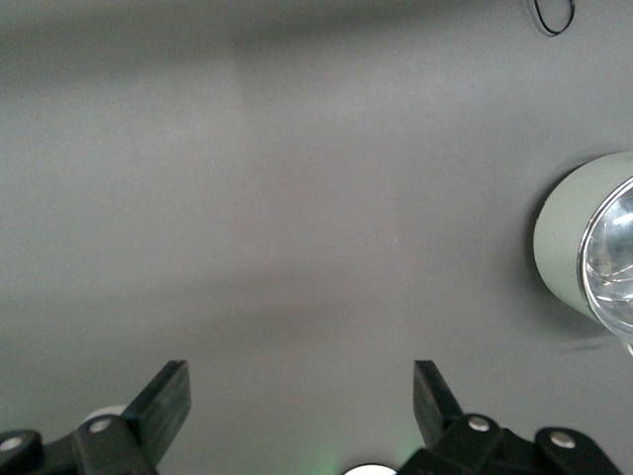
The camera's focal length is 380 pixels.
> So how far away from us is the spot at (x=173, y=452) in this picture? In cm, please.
71.3
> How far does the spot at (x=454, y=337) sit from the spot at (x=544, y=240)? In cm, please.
21.0
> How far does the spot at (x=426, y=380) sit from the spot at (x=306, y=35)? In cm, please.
53.9
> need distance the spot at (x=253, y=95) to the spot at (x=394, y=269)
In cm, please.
34.5
